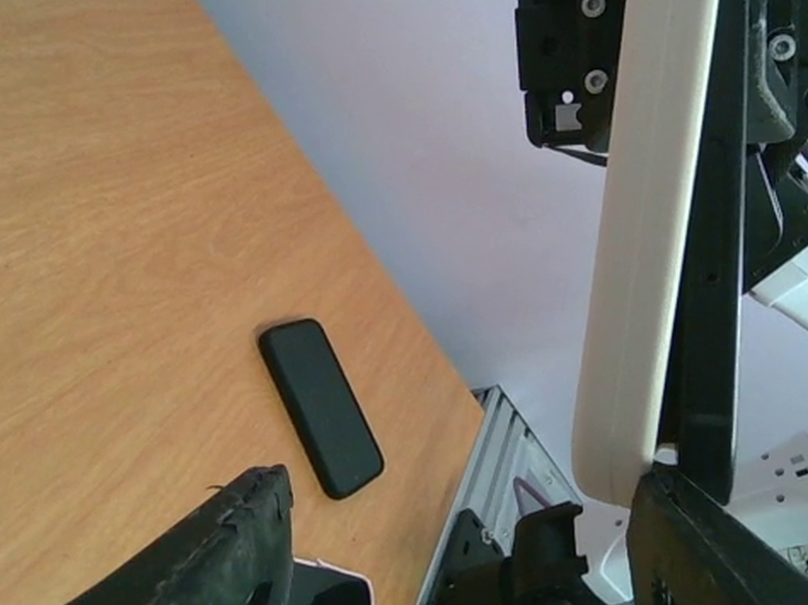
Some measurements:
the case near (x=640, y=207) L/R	right
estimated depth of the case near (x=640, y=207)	9.7 cm
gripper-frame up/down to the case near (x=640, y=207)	3.8 cm up
